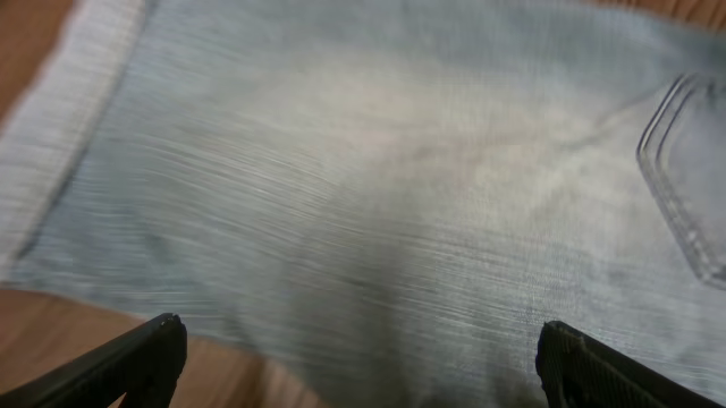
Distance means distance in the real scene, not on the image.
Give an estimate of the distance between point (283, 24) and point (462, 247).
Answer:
The actual distance between point (283, 24) and point (462, 247) is close to 17.5 cm.
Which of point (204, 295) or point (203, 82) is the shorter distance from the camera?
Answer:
Looking at point (204, 295) and point (203, 82), the camera sits closer to point (204, 295).
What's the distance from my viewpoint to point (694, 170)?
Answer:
From the viewpoint of this photo, point (694, 170) is 19.7 cm away.
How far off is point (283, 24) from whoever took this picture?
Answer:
In this image, the depth of point (283, 24) is roughly 23.2 cm.
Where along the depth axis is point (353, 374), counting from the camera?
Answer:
The depth of point (353, 374) is 15.9 cm.
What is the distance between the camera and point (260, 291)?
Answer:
The estimated depth of point (260, 291) from the camera is 17.2 cm.
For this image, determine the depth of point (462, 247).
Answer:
Point (462, 247) is at a depth of 18.1 cm.
